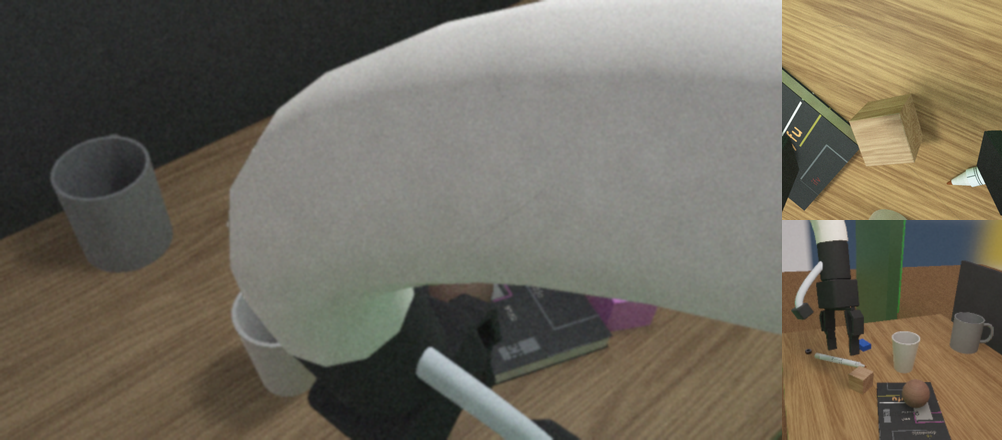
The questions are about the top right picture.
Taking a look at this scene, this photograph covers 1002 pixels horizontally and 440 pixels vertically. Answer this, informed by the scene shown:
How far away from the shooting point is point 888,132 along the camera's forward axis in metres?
0.171

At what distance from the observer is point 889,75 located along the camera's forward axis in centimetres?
19.7

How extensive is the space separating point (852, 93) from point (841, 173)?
9.6 centimetres

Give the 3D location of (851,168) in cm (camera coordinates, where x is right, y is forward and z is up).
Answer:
(-4.3, 25.0, -6.2)

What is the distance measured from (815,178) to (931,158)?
12.3cm

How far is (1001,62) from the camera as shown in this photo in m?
0.171

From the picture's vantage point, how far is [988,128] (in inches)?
7.58

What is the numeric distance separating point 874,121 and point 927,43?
0.230 ft

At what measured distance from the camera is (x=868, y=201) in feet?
0.861

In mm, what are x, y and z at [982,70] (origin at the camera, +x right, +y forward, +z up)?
(65, 177, 28)

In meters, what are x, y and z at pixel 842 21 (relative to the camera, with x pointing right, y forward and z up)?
(-0.040, 0.190, 0.071)

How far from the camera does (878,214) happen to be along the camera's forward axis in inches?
10.03

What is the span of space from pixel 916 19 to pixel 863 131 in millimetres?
91

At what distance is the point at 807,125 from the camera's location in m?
0.220

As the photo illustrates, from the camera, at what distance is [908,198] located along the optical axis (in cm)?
24.4

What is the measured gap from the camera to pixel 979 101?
186 mm

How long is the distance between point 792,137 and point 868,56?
0.112 metres
